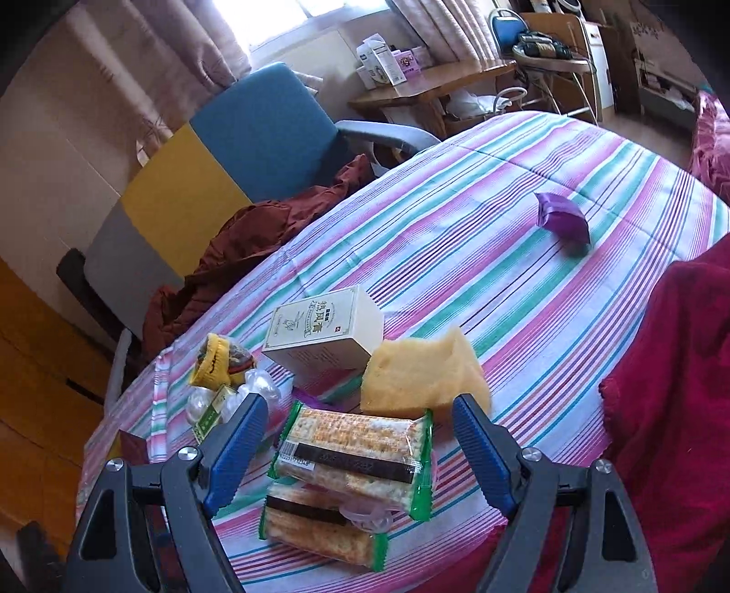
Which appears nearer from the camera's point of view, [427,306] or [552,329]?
[552,329]

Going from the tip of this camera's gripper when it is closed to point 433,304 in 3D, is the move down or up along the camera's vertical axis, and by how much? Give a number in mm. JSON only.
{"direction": "up", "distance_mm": 50}

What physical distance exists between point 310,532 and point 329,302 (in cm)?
18.4

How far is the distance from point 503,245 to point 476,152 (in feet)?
0.704

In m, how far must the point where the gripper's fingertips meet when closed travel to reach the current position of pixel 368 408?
0.047

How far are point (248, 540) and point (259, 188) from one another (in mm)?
904

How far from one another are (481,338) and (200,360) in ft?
0.904

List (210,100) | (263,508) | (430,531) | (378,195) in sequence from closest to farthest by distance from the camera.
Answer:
(430,531) → (263,508) → (378,195) → (210,100)

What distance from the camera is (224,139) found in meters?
0.687

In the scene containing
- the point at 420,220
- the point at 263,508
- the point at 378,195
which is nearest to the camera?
the point at 263,508

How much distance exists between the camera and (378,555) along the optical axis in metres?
0.136

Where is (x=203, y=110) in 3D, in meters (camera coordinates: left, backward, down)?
(0.511, -0.624, -0.685)

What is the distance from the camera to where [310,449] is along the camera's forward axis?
0.159m

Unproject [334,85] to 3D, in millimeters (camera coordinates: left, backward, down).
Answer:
(104, -895, -1002)

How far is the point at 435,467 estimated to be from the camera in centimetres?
14.7

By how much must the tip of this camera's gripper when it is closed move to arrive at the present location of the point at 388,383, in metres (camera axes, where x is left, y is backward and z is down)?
(-0.018, -0.045, 0.005)

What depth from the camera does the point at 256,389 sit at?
0.245m

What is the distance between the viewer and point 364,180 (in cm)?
55.0

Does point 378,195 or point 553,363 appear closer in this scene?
point 553,363

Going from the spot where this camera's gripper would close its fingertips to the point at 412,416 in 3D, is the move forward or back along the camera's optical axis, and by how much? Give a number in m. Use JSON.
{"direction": "forward", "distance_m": 0.024}

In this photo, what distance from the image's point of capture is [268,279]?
0.400 meters

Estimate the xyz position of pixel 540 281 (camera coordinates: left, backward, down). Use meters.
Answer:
(-0.156, -0.202, -0.032)

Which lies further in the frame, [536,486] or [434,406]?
[434,406]

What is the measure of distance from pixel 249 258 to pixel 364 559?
1.588ft

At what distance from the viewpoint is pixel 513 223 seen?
248 millimetres

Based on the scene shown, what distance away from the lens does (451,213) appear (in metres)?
0.298

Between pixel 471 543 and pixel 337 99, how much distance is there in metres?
1.376
